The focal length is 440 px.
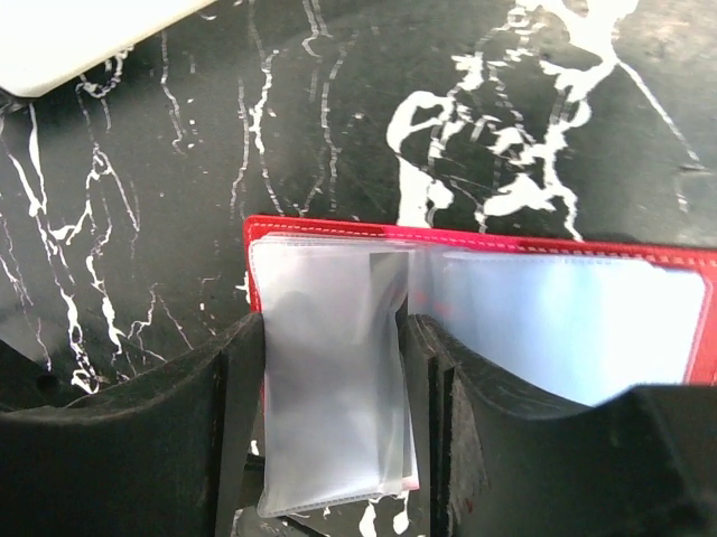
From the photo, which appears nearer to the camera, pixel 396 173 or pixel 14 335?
pixel 396 173

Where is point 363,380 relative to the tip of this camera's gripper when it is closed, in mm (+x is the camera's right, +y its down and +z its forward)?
(10, 21, 3)

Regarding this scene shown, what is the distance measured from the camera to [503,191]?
0.426 feet

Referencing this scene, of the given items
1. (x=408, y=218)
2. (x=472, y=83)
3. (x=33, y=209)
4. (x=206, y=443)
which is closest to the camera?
(x=206, y=443)

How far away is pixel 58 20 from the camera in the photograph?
0.419 ft

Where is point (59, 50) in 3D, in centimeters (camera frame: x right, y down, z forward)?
(-9.4, -7.0, 13.7)

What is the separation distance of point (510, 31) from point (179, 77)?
4.63 inches

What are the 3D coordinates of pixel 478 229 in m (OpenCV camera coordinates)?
(0.037, -0.013, 0.137)

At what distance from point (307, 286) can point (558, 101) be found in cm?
9.2

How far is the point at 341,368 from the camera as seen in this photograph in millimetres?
151

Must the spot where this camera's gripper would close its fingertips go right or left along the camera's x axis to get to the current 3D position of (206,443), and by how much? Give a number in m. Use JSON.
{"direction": "left", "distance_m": 0.023}

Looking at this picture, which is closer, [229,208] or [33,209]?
[229,208]

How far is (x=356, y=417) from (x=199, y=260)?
97 millimetres

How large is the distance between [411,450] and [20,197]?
9.35 inches

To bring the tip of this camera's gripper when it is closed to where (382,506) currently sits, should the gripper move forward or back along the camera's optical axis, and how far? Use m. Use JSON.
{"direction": "forward", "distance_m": 0.050}

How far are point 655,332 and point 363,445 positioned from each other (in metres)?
0.099

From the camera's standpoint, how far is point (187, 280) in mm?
200

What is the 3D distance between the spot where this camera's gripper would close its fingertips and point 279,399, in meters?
0.033

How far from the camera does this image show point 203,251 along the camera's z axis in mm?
190

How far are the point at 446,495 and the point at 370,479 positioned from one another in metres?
0.068

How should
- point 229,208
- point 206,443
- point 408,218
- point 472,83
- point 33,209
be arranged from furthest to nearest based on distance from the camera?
point 33,209 > point 229,208 > point 408,218 > point 472,83 > point 206,443

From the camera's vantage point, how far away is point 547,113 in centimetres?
11.8

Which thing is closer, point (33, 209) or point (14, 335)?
point (33, 209)

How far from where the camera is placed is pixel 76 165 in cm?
20.4

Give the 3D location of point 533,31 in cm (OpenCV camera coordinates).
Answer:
(4.5, -6.2, 11.3)

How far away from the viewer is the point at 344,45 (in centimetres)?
13.4

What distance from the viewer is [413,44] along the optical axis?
0.126m
